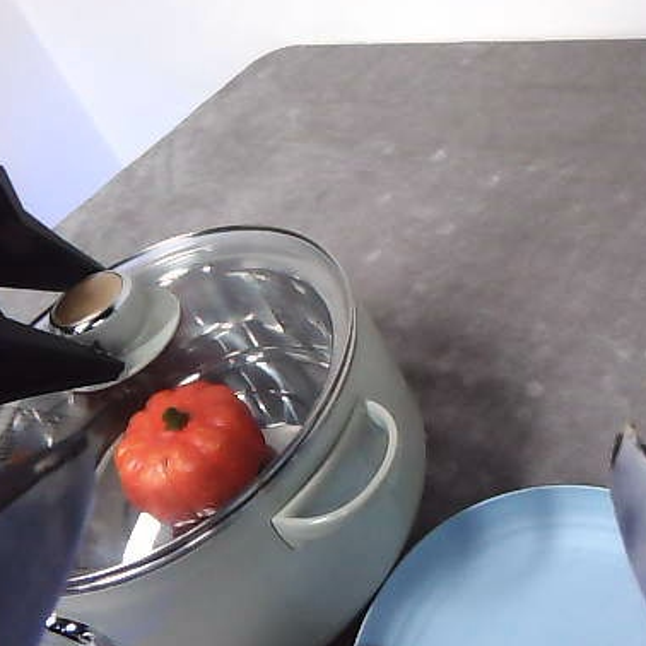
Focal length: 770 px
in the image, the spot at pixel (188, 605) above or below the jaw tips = Below
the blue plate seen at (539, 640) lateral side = Right
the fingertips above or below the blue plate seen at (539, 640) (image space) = Above
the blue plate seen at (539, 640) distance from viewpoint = 5 centimetres
